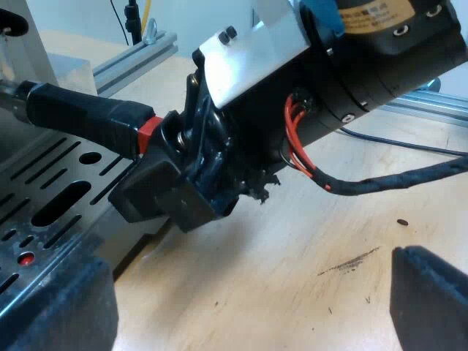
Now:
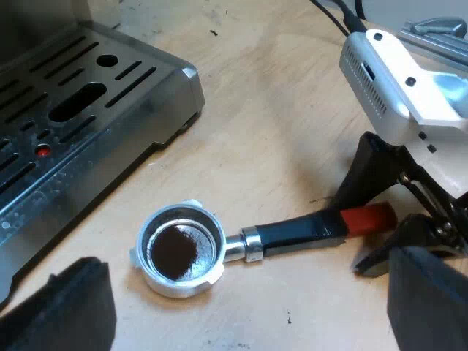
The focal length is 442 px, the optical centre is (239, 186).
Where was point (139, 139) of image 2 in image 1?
[129, 232]
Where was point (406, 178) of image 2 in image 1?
moved
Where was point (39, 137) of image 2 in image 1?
[22, 245]
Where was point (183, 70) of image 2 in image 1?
hidden
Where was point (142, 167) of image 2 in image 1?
[135, 262]
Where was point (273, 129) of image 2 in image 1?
[268, 204]
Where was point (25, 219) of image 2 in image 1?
hidden
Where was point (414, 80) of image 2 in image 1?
moved
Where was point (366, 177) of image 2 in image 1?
moved
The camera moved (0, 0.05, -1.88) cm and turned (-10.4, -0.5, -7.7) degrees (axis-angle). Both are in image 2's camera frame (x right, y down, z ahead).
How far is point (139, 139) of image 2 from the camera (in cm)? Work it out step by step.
Same point in image 1: (129, 232)
Lens distortion: small
Corrected for the turn = (129, 232) rotated by (10.4, 0.5, 7.7) degrees = (133, 137)
Shift in x = 133 − 139 = -6 px, too small to triangulate
Estimated depth ≈ 36.1 cm
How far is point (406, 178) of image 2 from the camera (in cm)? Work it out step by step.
Same point in image 1: it moved, so can't triangulate
Estimated depth ≈ 30.9 cm
